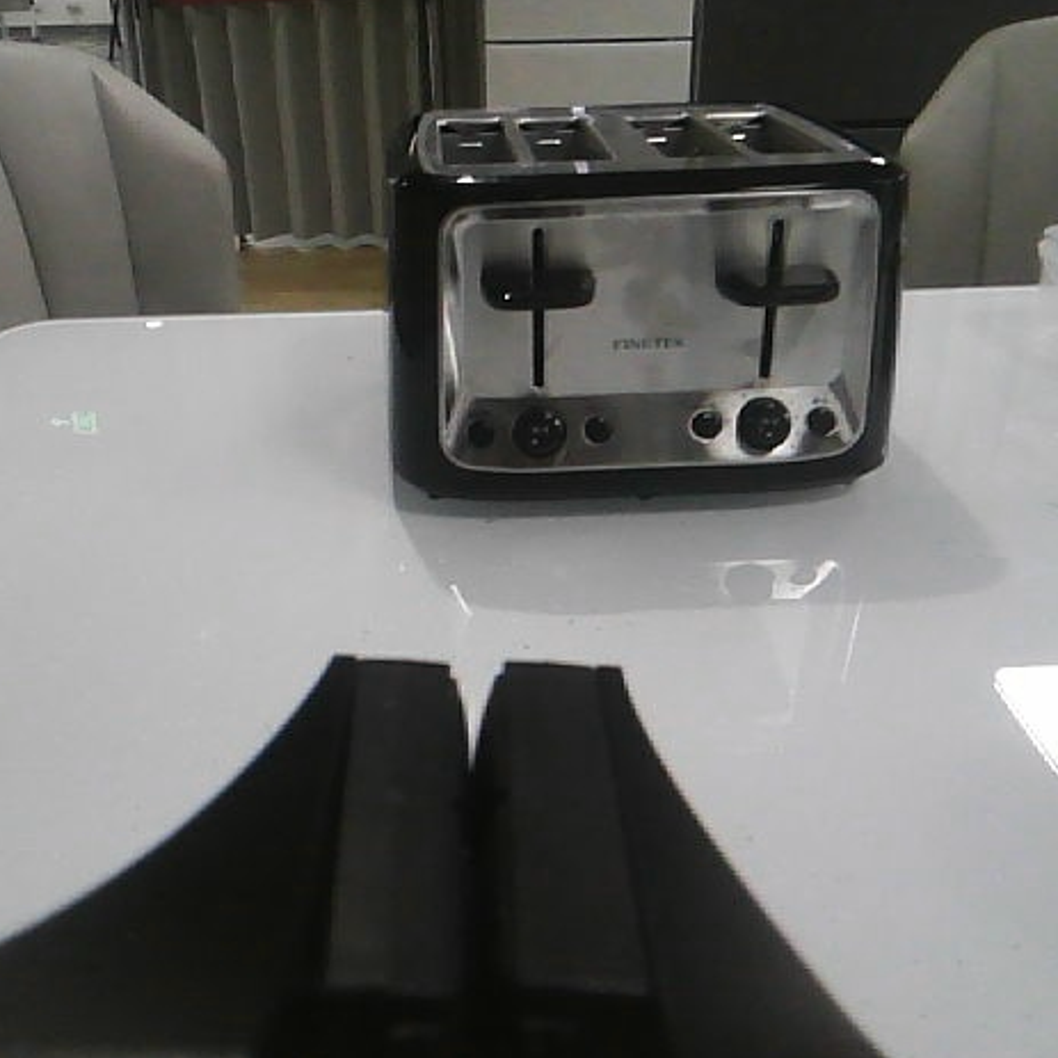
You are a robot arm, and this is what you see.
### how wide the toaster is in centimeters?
24.9 cm

